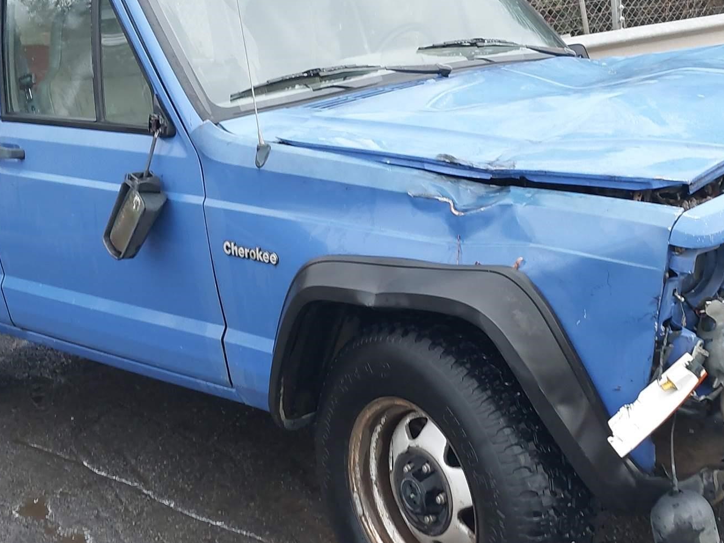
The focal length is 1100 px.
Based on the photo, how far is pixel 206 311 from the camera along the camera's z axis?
11.0 feet

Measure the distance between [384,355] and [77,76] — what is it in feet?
5.22

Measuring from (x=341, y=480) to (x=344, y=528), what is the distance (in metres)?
0.16

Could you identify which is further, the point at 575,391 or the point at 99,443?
the point at 99,443

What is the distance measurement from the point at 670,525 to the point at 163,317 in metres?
1.75

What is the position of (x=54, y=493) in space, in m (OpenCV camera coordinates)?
(-1.16, 0.84, 4.16)

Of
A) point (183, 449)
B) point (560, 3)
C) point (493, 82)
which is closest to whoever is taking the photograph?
point (493, 82)

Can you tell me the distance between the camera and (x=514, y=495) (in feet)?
8.37

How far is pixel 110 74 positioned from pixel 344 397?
53.8 inches

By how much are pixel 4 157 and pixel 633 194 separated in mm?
2358

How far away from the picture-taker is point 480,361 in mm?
2682

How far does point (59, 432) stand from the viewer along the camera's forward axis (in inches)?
185

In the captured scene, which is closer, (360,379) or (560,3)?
(360,379)

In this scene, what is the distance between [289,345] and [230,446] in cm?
146

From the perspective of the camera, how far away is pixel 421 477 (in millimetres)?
2877

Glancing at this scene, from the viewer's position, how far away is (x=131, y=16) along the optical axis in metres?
3.41

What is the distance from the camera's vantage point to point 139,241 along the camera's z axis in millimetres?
3332

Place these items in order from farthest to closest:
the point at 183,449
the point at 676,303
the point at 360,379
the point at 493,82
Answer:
the point at 183,449
the point at 493,82
the point at 360,379
the point at 676,303

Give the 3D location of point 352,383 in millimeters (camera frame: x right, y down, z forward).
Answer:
(-25, 299, 2921)

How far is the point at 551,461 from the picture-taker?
2.60 m

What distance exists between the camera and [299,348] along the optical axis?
3.06 m

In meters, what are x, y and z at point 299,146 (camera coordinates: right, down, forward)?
(-0.17, -0.34, 2.99)

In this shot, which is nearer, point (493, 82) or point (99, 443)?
point (493, 82)
